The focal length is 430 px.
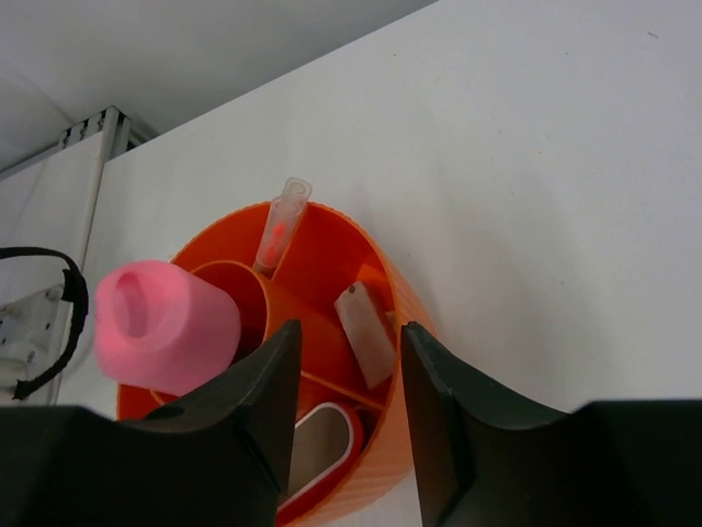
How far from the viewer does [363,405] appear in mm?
192

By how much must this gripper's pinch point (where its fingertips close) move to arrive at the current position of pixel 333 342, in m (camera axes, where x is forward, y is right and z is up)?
(0.052, -0.009, -0.012)

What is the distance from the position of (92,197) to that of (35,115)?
0.613 ft

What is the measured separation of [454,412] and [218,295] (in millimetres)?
101

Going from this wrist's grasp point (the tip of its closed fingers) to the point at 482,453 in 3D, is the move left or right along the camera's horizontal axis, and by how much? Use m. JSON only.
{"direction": "right", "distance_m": 0.020}

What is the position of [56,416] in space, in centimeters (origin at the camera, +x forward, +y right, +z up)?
(3.3, -2.4, -1.2)

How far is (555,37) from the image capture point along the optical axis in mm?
304

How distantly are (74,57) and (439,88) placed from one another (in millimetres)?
424

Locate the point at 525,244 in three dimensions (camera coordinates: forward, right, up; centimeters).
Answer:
(25.4, 9.8, 1.5)

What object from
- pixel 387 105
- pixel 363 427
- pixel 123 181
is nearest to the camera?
pixel 363 427

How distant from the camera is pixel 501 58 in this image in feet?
1.034

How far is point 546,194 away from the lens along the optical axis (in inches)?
10.25

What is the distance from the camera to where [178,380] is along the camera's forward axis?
135 millimetres

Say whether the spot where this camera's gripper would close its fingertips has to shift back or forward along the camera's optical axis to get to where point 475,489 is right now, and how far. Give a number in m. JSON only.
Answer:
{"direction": "back", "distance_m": 0.085}

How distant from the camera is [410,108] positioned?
0.331 metres

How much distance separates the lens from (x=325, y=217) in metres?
0.199

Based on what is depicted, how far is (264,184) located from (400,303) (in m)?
0.233

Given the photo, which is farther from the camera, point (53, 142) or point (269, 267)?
point (53, 142)

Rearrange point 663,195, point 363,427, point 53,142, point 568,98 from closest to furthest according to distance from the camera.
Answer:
point 363,427 → point 663,195 → point 568,98 → point 53,142

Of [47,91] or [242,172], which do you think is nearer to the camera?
[242,172]

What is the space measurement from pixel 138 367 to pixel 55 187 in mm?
483

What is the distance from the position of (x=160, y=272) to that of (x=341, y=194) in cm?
19.9

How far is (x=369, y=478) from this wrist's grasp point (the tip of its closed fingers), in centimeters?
5.7

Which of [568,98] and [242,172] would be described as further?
[242,172]

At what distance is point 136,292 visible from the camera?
0.138m

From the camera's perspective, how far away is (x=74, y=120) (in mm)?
548

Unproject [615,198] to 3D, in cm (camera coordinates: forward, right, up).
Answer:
(24.3, 14.6, 4.0)
